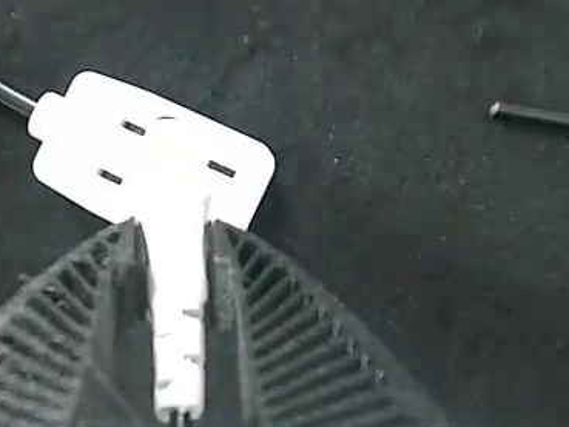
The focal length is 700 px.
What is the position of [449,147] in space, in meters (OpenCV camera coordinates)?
(0.040, -0.016, 0.176)

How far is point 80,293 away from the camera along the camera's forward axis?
10.5 cm

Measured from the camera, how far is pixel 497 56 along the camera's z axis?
17.9 centimetres

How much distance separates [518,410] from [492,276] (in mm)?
30

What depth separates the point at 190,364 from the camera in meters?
0.122

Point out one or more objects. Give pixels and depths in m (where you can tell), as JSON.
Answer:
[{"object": "white plug", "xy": [176, 321], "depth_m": 0.123}, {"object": "flat white socket", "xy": [154, 158]}]

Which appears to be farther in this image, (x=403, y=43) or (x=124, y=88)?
(x=403, y=43)

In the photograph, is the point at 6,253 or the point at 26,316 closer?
the point at 26,316

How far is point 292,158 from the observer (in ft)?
0.570

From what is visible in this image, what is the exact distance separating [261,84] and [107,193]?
0.050 m

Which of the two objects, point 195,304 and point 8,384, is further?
point 195,304

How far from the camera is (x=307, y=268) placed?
17.2 cm

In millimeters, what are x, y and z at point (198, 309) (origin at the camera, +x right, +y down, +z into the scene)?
(-15, 17, 124)

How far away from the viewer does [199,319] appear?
0.409ft

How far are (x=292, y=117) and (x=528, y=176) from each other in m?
0.059

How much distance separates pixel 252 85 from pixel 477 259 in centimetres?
6.9

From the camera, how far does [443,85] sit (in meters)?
0.177

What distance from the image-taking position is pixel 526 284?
175 mm
